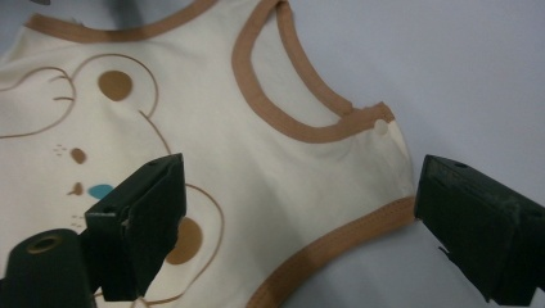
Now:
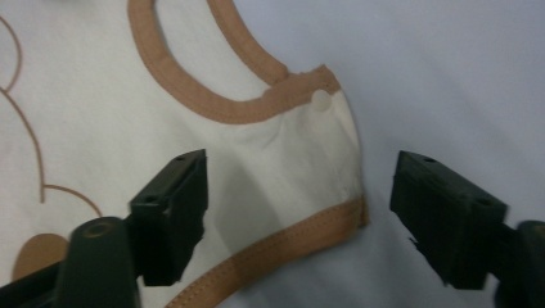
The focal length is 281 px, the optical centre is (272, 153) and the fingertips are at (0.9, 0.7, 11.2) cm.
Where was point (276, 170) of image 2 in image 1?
[349, 176]
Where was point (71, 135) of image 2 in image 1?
[194, 148]
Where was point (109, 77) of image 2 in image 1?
[220, 109]
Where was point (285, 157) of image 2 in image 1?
[356, 166]
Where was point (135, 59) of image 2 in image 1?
[238, 97]
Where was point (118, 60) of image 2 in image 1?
[226, 97]
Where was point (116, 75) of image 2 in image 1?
[225, 107]
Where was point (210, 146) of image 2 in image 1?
[297, 159]
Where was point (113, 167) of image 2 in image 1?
[225, 172]
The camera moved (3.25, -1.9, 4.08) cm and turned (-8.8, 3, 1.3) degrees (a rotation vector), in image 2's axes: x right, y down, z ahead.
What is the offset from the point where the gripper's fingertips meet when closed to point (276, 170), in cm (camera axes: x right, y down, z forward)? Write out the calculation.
In image 1: (349, 176)
Lens distortion: small
With the camera's turn undone = (349, 176) rotated by (8.8, -3, -1.3) degrees = (333, 131)
Parallax in x = 333 - 276 = 57 px
Pixels from centre = 333 - 272 = 61 px
Depth = (focal length × move right - pixels from centre × move ahead) / parallax = (281 × 3.25 - 61 × 4.08) / 57 = (913.25 - 248.88) / 57 = 664.37 / 57 = 11.7 cm
Right of the camera = (x - centre x) × depth / focal length = (276 - 272) × 11.7 / 281 = 0.2 cm
Down from the camera = (y - centre y) × depth / focal length = (170 - 153) × 11.7 / 281 = 0.7 cm
From the fingertips = (right, down, depth) - fingertips = (0.2, 0.7, 11.7) - (0.9, 0.7, 11.2) = (-0.7, 0.0, 0.5) cm
Between the fingers? yes
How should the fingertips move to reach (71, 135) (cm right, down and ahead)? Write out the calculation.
In image 1: (194, 148)
Lens distortion: small
With the camera's turn undone = (194, 148) rotated by (8.8, -3, -1.3) degrees = (176, 106)
Parallax in x = 176 - 71 = 105 px
Pixels from centre = 176 - 272 = -96 px
Depth = (focal length × move right - pixels from centre × move ahead) / parallax = (281 × 3.25 - (-96) × 4.08) / 105 = (913.25 - (-391.68)) / 105 = 1304.93 / 105 = 12.4 cm
Right of the camera = (x - centre x) × depth / focal length = (71 - 272) × 12.4 / 281 = -8.9 cm
Down from the camera = (y - centre y) × depth / focal length = (135 - 153) × 12.4 / 281 = -0.8 cm
From the fingertips = (right, down, depth) - fingertips = (-8.9, -0.8, 12.4) - (0.9, 0.7, 11.2) = (-9.8, -1.5, 1.2) cm
Between the fingers? no
